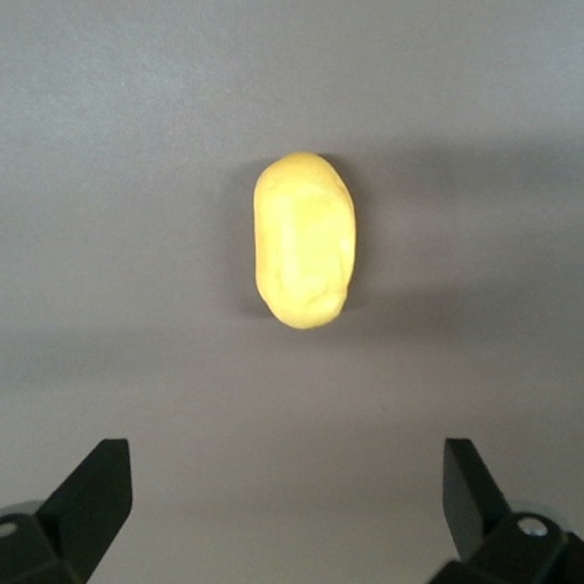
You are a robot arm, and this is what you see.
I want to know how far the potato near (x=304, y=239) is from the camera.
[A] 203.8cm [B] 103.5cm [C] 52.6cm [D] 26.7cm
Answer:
D
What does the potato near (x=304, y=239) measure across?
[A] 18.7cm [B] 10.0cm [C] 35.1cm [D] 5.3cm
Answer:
D
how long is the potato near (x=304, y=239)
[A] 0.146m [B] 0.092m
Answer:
B
